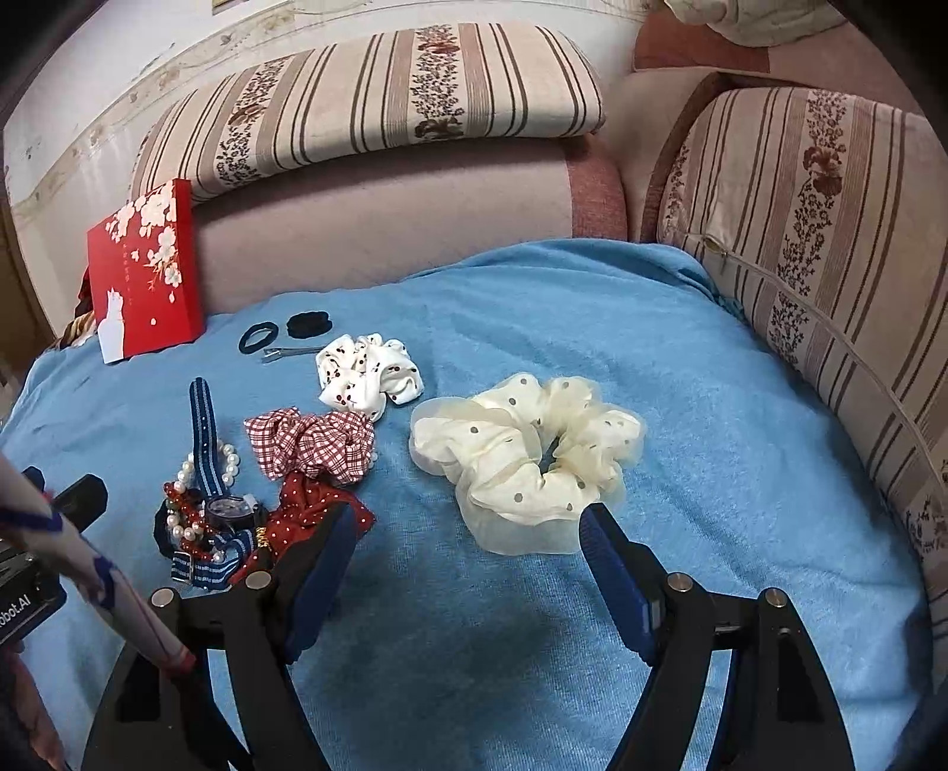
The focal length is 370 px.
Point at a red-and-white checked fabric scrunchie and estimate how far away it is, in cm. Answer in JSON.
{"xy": [333, 443], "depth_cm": 18.0}
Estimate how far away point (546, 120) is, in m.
0.334
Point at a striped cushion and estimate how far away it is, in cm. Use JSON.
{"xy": [367, 111], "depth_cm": 31.6}
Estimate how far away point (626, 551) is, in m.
0.085
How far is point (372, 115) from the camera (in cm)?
31.8
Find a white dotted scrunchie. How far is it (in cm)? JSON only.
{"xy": [489, 440], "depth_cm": 17.3}
